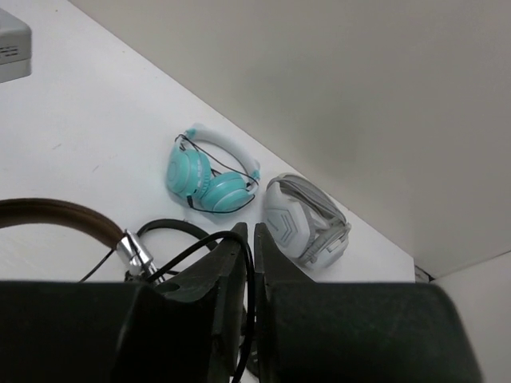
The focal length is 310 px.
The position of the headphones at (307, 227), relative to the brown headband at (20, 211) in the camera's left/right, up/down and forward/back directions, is 24.6 centimeters right, 5.0 centimeters down and 33.1 centimeters forward.
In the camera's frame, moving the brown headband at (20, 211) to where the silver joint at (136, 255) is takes 7.1 centimeters right, 3.6 centimeters down and 2.4 centimeters forward.
